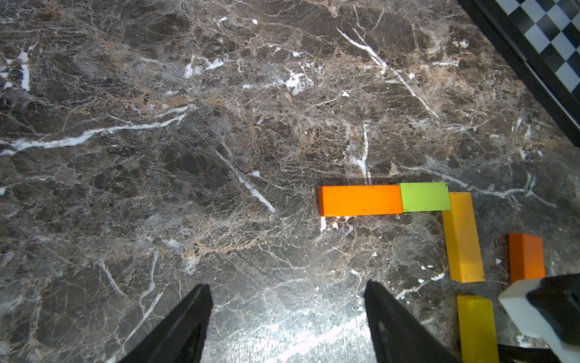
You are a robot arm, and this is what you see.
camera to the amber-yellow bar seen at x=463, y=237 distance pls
22.3 centimeters
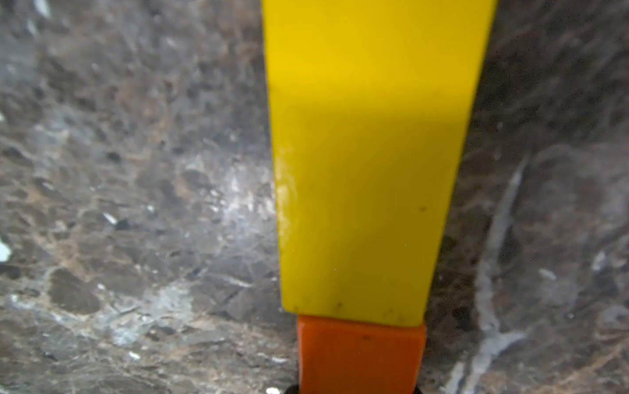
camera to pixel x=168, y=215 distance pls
7.8 centimeters
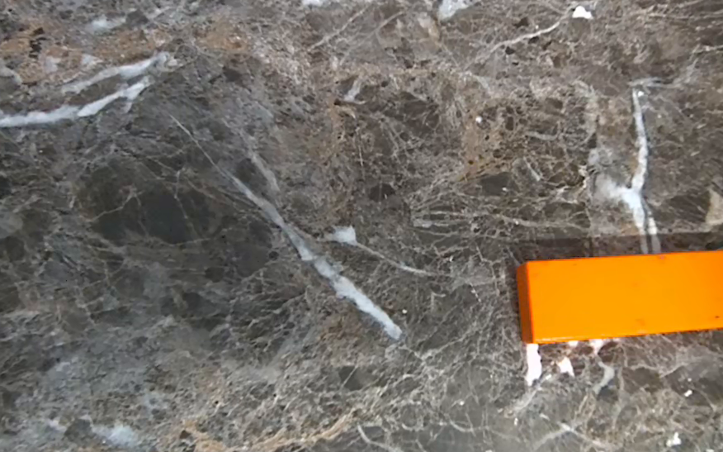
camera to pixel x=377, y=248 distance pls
21.7 centimeters
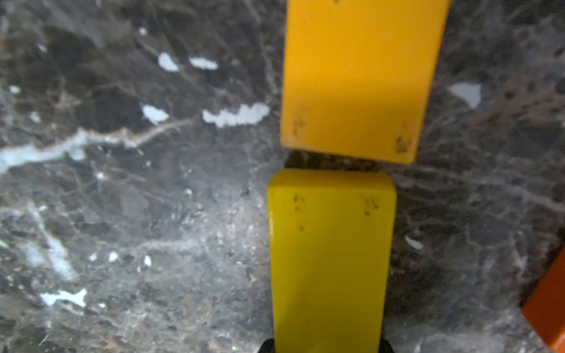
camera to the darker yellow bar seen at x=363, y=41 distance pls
5.2 centimeters
